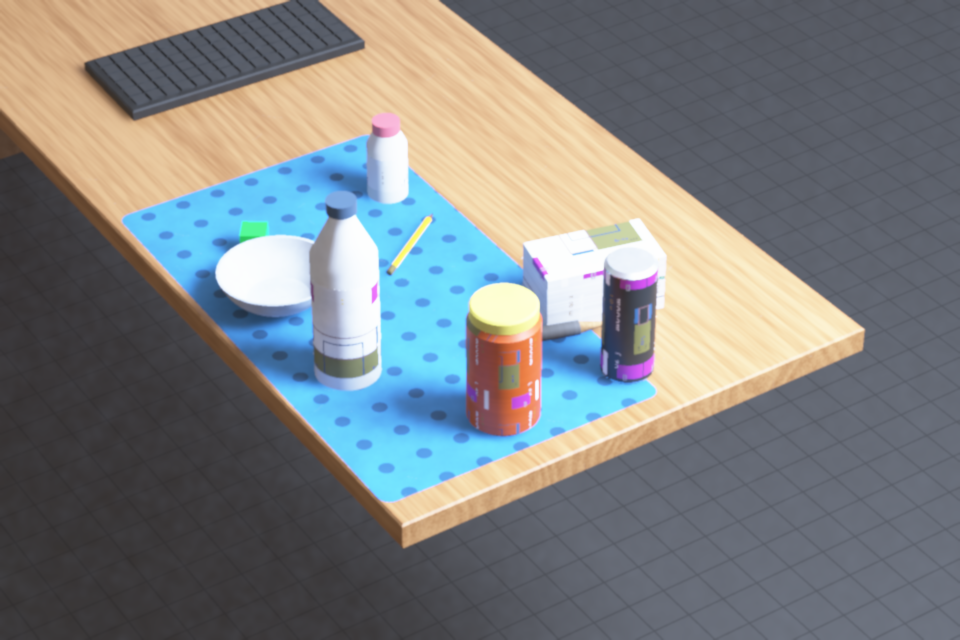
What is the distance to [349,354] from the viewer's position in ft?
8.526

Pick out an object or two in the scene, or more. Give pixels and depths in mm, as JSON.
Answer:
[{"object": "keyboard", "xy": [222, 57], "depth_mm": 3103}, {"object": "can", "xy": [628, 315], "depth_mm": 2576}]

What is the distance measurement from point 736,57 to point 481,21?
43.3cm

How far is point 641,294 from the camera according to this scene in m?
2.564

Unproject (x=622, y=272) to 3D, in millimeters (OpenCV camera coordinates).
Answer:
(136, -45, 2553)

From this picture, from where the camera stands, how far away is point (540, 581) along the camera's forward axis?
131.86 inches

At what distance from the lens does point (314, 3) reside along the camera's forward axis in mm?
3203

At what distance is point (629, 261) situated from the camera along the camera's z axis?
2.568 meters

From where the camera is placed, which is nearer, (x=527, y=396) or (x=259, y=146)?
(x=527, y=396)

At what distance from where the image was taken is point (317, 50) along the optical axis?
3121 millimetres

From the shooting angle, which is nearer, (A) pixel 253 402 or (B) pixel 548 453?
(B) pixel 548 453

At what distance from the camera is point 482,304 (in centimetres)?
250.8

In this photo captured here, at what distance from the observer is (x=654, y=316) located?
8.517ft

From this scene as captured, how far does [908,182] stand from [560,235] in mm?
1469

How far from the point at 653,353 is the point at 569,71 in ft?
5.789

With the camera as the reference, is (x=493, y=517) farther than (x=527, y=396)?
Yes

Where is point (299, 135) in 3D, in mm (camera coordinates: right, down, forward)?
(-202, -207, 2999)

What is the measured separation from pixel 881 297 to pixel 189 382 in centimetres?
99.4
